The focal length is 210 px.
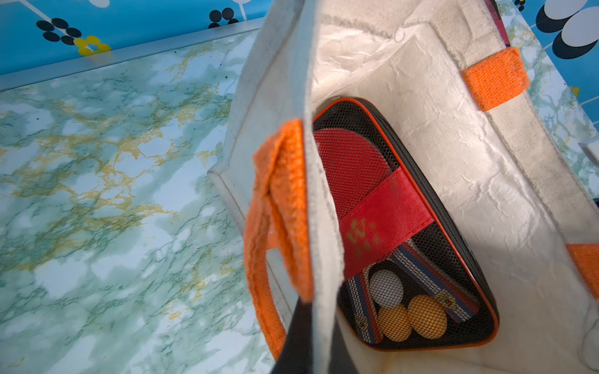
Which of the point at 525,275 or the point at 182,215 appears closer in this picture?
the point at 525,275

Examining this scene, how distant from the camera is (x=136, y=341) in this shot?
240mm

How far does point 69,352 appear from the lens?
0.741 feet

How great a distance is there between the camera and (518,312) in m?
0.20

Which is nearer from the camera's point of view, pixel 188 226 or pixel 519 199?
pixel 519 199

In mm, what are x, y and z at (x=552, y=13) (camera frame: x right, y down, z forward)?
(645, -404, 546)

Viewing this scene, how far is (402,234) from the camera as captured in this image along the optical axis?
0.775 feet

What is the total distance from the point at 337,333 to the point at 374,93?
207 millimetres

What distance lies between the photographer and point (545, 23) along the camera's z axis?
0.56 meters

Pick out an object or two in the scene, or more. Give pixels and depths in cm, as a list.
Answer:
- orange handle (281,207): 7.0 cm

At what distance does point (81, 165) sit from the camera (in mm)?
264

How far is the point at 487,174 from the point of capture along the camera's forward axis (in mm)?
199

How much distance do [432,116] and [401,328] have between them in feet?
0.77

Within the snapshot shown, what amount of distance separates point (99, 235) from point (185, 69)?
24.0 centimetres

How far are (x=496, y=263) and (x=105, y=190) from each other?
0.46m

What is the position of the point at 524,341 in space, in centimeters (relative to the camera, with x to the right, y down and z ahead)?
(20.4, 14.5, 19.6)

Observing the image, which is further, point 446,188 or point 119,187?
point 119,187

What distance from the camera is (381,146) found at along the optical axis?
0.23 meters
